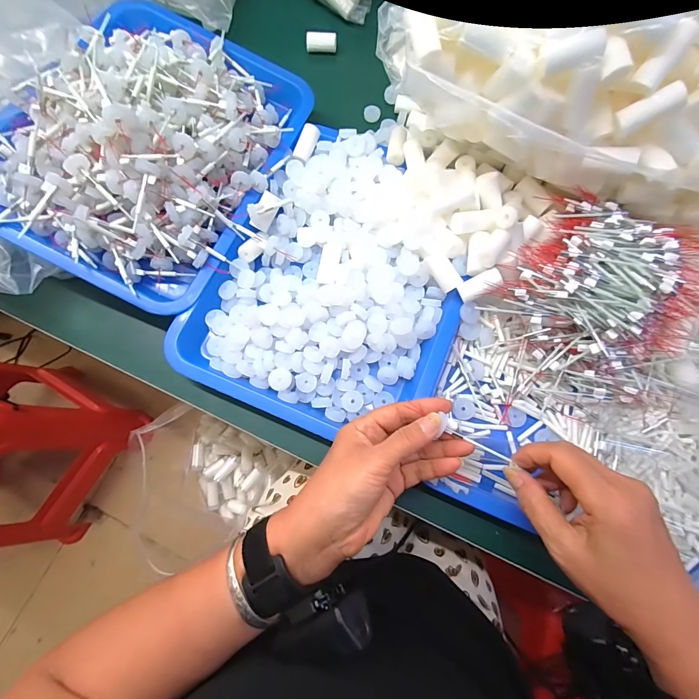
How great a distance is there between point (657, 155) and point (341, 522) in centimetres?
38.1

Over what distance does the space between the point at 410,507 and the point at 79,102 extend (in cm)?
47.4

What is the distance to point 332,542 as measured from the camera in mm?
236

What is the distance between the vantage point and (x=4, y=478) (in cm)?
105.5

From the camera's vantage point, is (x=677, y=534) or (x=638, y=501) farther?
(x=677, y=534)

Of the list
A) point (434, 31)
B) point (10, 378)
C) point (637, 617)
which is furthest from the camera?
point (10, 378)

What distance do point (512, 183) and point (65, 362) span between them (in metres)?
1.36

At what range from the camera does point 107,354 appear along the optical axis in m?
0.37

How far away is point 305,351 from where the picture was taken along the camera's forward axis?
346 mm

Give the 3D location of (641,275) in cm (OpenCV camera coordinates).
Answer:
(24.1, -6.1, 28.8)

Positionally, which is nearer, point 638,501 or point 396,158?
point 638,501

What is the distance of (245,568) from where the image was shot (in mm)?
234

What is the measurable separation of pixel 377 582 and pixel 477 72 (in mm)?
479

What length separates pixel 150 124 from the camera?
1.056ft

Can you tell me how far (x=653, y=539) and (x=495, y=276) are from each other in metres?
0.22

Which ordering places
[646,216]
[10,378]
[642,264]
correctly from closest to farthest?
[642,264]
[646,216]
[10,378]

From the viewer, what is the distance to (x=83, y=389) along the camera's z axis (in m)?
1.10

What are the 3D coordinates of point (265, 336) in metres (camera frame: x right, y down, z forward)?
(-0.084, -0.013, 0.348)

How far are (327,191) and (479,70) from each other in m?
0.17

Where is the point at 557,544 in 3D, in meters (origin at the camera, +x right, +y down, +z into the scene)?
(0.138, 0.129, 0.230)

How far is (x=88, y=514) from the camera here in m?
1.00

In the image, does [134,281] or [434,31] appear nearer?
[434,31]

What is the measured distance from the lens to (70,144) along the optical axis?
1.049 feet
